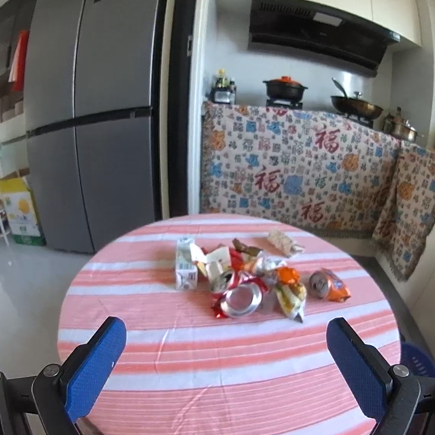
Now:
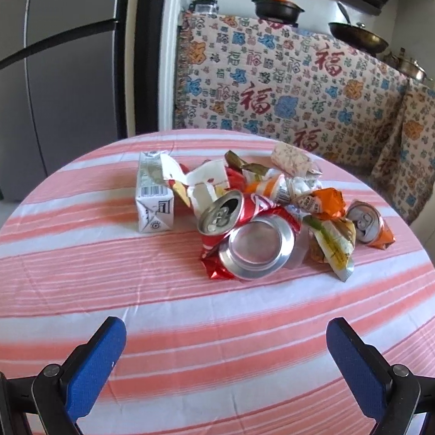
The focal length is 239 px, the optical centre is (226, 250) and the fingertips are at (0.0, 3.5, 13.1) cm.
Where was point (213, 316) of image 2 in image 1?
[215, 336]
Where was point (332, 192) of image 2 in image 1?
[284, 268]
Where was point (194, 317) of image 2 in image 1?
[204, 336]
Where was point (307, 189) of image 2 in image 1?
[274, 266]
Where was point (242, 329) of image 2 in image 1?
[230, 344]
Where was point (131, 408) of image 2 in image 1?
[165, 376]
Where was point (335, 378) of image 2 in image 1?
[282, 375]
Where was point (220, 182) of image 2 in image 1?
[225, 262]
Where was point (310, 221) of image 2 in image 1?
[277, 285]
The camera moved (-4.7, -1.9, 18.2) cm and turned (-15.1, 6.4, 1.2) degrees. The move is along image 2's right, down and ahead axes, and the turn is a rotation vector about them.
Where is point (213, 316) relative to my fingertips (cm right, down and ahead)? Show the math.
Match in image 1: (215, 336)
Lens distortion: too large to triangulate
Depth by eye ≈ 20.6 cm
Right of the camera ≈ -1.1 cm
Down from the camera ≈ 5.9 cm
From the fingertips = (right, down, depth) − fingertips = (-1.1, 5.9, 20.6) − (0.0, 3.5, 13.1) = (-1.1, 2.4, 7.5) cm
Between the fingers? no
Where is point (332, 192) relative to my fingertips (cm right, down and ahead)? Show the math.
Match in image 1: (284, 268)
Lens distortion: too large to triangulate
Depth by eye ≈ 20.8 cm
Right of the camera ≈ 10.1 cm
Down from the camera ≈ -5.5 cm
From the fingertips = (right, down, depth) − fingertips = (10.1, -5.5, 20.8) − (0.0, 3.5, 13.1) = (10.1, -9.0, 7.7) cm
Between the fingers? no
